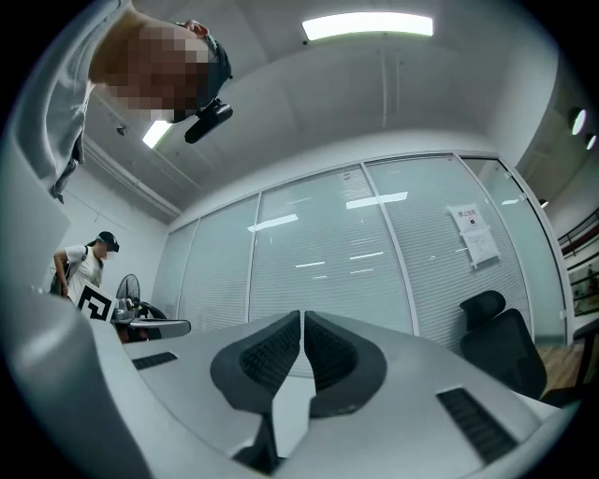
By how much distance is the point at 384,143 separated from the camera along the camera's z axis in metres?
1.362

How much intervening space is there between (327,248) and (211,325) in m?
1.288

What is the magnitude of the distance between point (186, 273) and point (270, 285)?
4.397 ft

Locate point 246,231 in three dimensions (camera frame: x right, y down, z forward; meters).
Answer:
(-0.569, -0.083, 1.425)

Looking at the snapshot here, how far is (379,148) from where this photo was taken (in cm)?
135.0

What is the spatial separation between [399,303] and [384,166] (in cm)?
125.4

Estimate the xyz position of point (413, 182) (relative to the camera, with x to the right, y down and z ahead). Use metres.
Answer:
(1.021, -0.515, 1.037)

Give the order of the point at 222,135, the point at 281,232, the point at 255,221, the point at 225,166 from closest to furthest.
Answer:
the point at 281,232 → the point at 255,221 → the point at 222,135 → the point at 225,166

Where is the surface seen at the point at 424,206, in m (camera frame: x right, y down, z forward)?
(1.003, -0.270, 0.918)

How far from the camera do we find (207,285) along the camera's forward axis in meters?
1.308

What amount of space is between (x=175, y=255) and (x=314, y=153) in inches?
101.84

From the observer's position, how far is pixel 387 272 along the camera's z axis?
0.831 metres

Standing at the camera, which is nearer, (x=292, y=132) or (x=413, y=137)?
(x=413, y=137)

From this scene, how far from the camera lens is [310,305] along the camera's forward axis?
35.70 inches

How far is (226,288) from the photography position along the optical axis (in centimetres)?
120.1

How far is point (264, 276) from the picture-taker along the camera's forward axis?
1.123 metres

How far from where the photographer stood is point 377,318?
0.734m

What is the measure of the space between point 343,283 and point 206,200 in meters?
2.451

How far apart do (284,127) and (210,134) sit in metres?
1.379

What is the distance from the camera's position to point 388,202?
1.038 meters

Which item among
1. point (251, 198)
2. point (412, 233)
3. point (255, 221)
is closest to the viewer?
point (412, 233)

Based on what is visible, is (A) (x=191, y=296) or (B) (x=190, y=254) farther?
(B) (x=190, y=254)

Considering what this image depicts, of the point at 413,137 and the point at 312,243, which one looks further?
the point at 413,137
